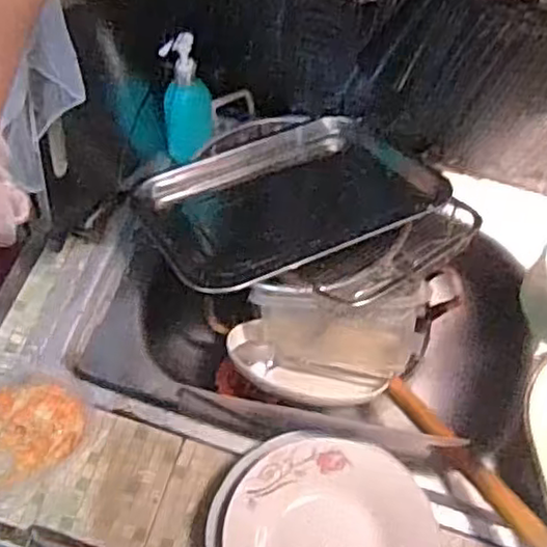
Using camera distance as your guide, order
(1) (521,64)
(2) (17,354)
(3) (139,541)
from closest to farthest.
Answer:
1. (3) (139,541)
2. (2) (17,354)
3. (1) (521,64)

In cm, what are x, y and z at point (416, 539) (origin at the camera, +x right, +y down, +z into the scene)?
(13.4, 25.5, 64.6)

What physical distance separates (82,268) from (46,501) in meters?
0.279

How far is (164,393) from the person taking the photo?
763mm

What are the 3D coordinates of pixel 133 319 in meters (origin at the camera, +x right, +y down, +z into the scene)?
(-0.172, 0.057, 0.816)

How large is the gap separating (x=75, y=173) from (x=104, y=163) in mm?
37

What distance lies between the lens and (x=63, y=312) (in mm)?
787

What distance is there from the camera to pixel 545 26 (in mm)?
788

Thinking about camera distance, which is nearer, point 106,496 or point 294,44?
point 106,496

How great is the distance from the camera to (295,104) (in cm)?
90.1

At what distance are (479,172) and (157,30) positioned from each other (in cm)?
44.1

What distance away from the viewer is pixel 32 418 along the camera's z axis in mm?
686

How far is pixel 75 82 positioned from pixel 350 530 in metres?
0.486

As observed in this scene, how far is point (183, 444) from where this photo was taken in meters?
0.726

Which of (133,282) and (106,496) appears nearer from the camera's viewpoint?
(106,496)

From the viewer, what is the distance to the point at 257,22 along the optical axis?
0.846 meters

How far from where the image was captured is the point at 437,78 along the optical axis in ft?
2.821

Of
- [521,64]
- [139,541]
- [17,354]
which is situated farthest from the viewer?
[521,64]

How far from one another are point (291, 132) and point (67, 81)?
1.174 feet

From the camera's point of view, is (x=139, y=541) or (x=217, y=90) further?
(x=217, y=90)

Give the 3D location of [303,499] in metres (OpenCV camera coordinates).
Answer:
(0.028, 0.223, 0.658)

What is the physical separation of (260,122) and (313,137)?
7.1cm

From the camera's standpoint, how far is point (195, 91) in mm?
855
